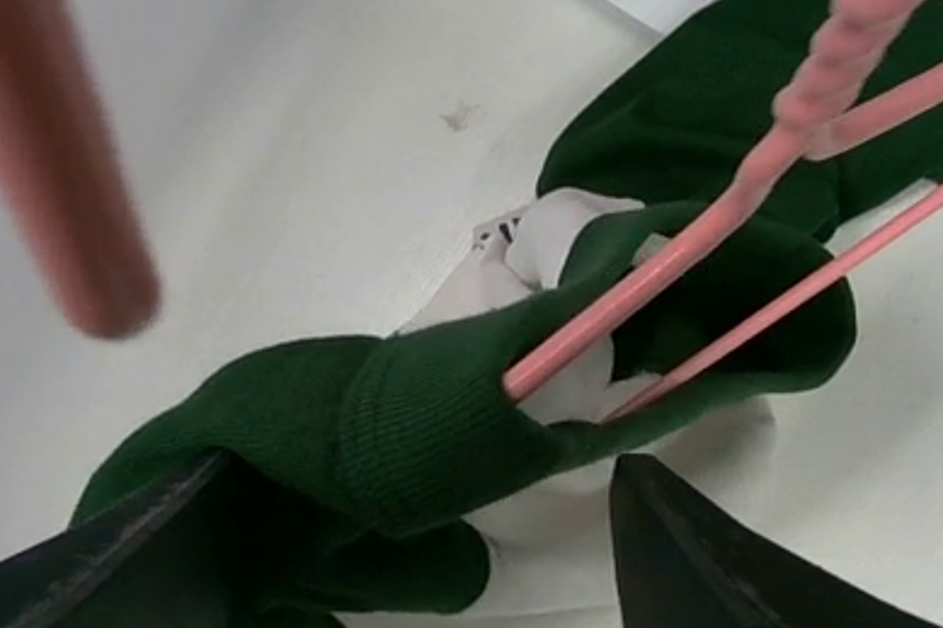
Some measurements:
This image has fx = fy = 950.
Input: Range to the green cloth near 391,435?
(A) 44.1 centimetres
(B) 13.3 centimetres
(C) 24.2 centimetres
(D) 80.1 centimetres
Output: B
